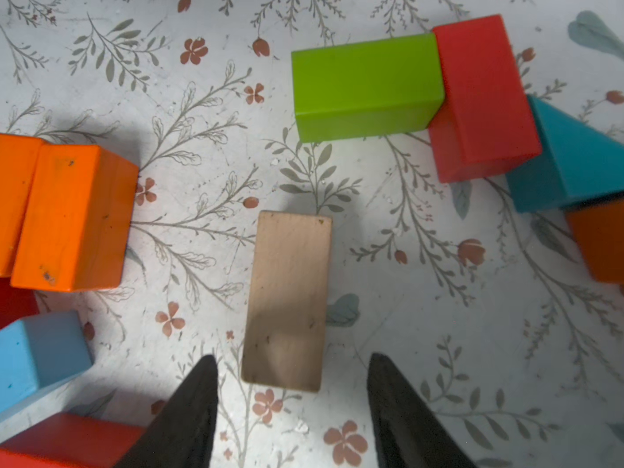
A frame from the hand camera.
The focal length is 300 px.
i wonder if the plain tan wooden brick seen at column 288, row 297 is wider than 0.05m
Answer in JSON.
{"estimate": false}

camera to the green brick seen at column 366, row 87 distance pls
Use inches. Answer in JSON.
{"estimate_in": 4.8}

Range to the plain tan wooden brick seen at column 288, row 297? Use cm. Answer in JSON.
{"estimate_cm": 11.1}

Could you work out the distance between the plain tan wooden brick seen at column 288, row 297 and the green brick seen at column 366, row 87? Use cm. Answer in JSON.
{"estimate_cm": 8.4}

